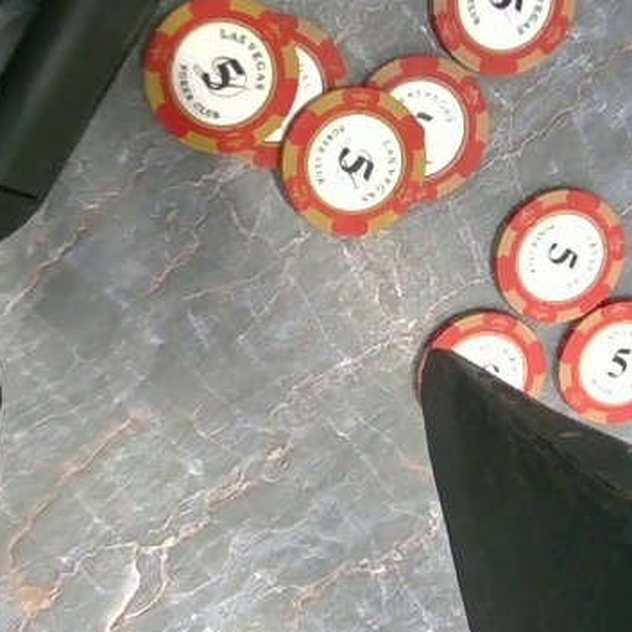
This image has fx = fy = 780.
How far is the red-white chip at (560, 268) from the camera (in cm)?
23.5
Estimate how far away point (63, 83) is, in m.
0.180
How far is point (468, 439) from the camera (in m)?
0.122
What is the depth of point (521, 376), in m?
0.233
